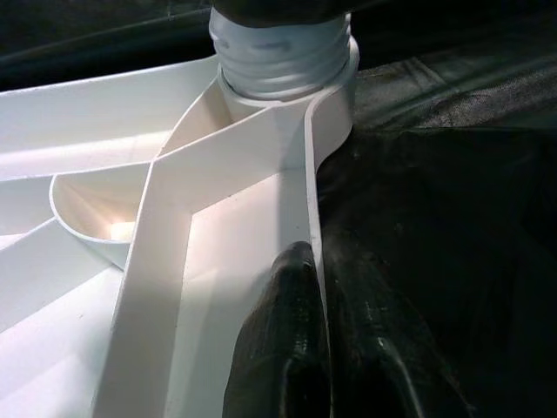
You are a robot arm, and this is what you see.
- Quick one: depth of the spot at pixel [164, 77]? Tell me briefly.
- Somewhere near 17.0 centimetres.
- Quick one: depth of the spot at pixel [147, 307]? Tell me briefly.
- Somewhere near 10.9 centimetres.
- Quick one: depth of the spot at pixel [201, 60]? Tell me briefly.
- Somewhere near 16.3 centimetres.
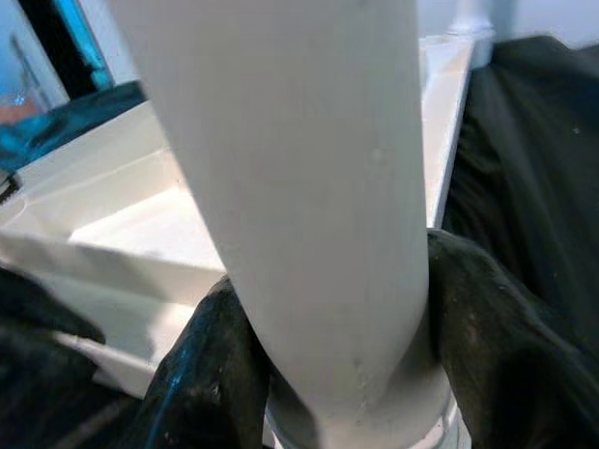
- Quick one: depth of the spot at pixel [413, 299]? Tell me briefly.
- Somewhere near 6.6 centimetres.
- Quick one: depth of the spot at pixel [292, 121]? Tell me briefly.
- Somewhere near 5.1 centimetres.
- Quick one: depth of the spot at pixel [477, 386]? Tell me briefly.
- Somewhere near 6.1 centimetres.
